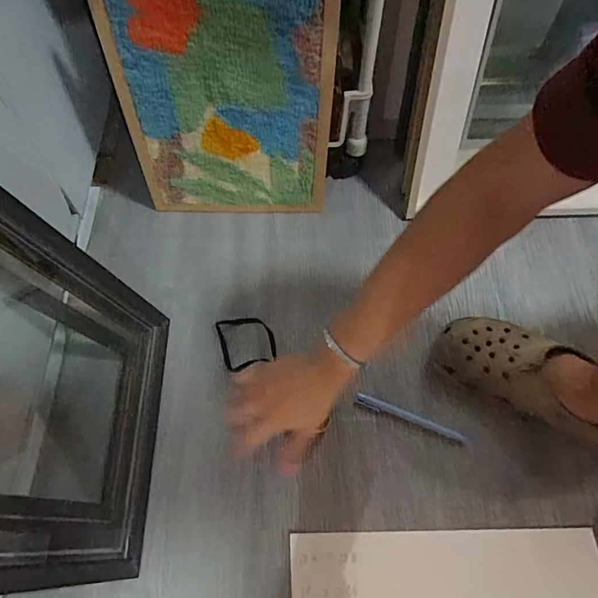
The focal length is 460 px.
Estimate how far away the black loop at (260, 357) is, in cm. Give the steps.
Edge pixels: (219, 348), (274, 334)
Physical size across the view: about 8.0 cm
Size in the image = sqrt((274 - 219)^2 + (348 - 334)^2) = 57 px
Depth = focal length * physical size / size in the image = 460 * 8.0 / 57 = 64.6 cm
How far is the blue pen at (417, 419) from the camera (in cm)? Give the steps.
Edge pixels: (354, 397), (468, 441)
Physical size across the view: about 15.9 cm
Size in the image = sqrt((468 - 354)^2 + (441 - 397)^2) = 122 px
Depth = focal length * physical size / size in the image = 460 * 15.9 / 122 = 60.0 cm
